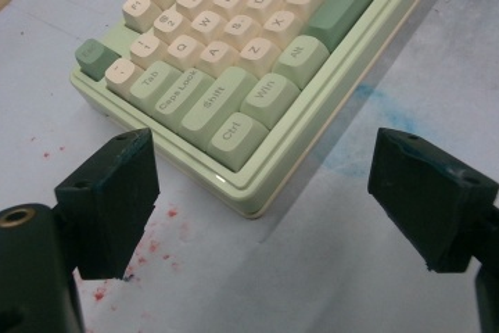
Query: pos of the Ctrl key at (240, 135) relative to cam, x forward, y left, z up, in millimeters
Result: (122, 3, 13)
